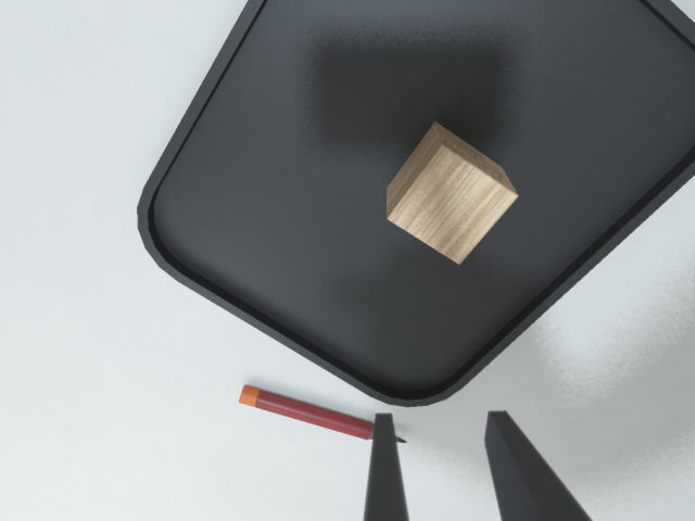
<question>what is distance between the marker located at 307,413 and the block located at 449,194
No need to be exact. Tell me briefly.</question>
<answer>It comes to 21 cm.</answer>
<question>Seen from the camera, which is farther off, the tray located at 346,124 or the marker located at 307,413? Tell me briefly.</question>
<answer>The marker is the farther one.</answer>
<question>farther from camera: the surface at 274,156 than the block located at 449,194? (Y/N)</question>
<answer>Y</answer>
<question>Estimate how far from the lens the surface at 279,442 is. No need to be exact. Tell me briefly.</question>
<answer>Roughly 44 cm from the viewpoint.</answer>
<question>Depth check: is the surface at 5,491 in front of the surface at 452,373 from the camera's point of view? (Y/N)</question>
<answer>N</answer>
<question>What's the camera's distance to the surface at 290,186? No need to be exact. Tell me briefly.</question>
<answer>Close to 34 cm.</answer>
<question>For this image, determine the depth of the surface at 64,168. No need to be exact. Tell me briefly.</question>
<answer>Looks like 35 cm.</answer>
